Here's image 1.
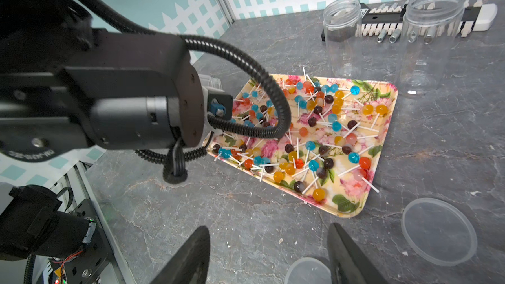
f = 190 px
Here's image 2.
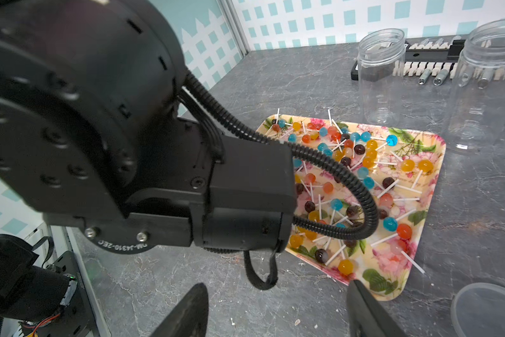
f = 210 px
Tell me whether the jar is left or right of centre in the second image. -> right
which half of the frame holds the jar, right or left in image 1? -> right
